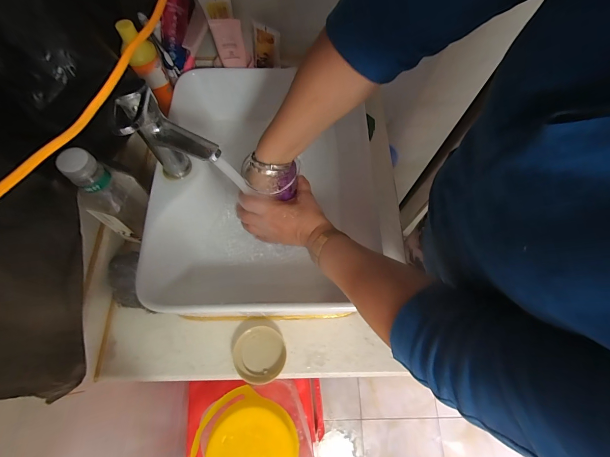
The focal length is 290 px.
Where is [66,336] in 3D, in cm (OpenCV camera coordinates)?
(-26.4, 11.9, 32.6)

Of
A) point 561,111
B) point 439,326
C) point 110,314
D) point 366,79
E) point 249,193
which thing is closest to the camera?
point 561,111

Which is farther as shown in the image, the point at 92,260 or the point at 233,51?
the point at 233,51

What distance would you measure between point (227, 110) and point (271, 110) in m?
0.090

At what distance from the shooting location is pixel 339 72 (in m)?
0.296

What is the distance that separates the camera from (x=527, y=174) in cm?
15.8

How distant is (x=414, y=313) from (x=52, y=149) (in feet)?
1.086

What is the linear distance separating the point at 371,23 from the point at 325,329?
0.429m

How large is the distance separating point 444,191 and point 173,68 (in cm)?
55.8

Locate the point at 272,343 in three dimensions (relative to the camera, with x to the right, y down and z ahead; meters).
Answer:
(-0.053, 0.190, 0.485)

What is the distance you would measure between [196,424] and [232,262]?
1.373 ft

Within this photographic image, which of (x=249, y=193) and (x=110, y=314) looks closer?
(x=249, y=193)

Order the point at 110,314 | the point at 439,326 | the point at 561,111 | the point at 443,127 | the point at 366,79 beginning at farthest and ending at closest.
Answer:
the point at 443,127 > the point at 110,314 > the point at 366,79 > the point at 439,326 > the point at 561,111

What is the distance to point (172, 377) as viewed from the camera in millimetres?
462

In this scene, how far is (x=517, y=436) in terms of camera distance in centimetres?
17.8

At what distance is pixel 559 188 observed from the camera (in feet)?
0.473

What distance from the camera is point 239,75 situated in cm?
55.2

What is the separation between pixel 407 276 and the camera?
0.300 m

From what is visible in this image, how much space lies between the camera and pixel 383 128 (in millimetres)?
676

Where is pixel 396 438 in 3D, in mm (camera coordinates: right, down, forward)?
(298, 688, 964)

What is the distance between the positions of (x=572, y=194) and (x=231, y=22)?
566 millimetres

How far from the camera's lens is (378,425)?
0.978m

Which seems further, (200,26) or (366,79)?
(200,26)
